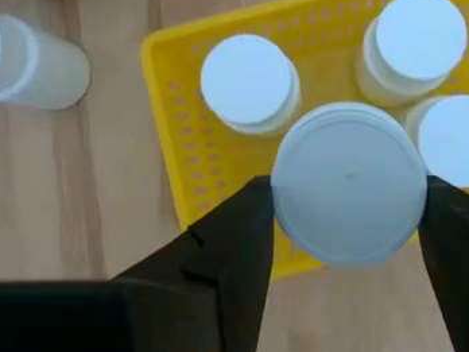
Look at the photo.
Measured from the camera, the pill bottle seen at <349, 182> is 9.7 cm away.
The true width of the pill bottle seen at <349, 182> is 3.4 cm.
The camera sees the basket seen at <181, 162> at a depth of 18.5 cm.
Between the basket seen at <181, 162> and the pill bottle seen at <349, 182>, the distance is 10.8 cm.
